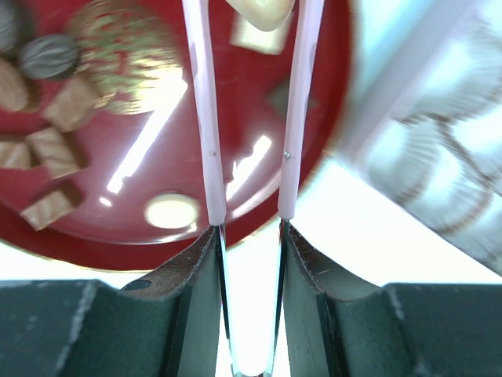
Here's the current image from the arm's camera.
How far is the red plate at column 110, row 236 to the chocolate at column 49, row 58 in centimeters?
13.2cm

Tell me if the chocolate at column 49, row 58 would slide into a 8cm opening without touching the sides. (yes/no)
yes

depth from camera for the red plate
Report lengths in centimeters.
24.5cm

